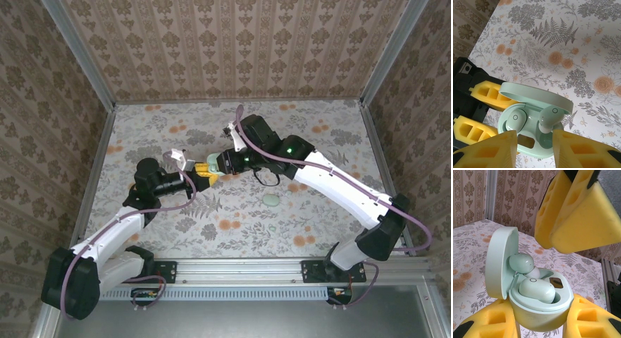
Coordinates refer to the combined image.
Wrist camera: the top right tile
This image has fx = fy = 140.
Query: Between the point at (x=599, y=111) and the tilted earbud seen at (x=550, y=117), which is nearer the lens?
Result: Going with the tilted earbud seen at (x=550, y=117).
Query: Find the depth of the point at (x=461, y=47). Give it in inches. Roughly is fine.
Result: 24 inches or so.
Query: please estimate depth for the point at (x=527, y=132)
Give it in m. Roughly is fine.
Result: Close to 0.12 meters.
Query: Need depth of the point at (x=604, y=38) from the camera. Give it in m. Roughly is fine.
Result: The point at (x=604, y=38) sits about 0.35 meters away.
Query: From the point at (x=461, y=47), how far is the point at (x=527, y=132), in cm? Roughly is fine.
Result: Approximately 62 centimeters.
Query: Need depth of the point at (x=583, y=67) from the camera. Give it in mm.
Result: The depth is 358 millimeters.
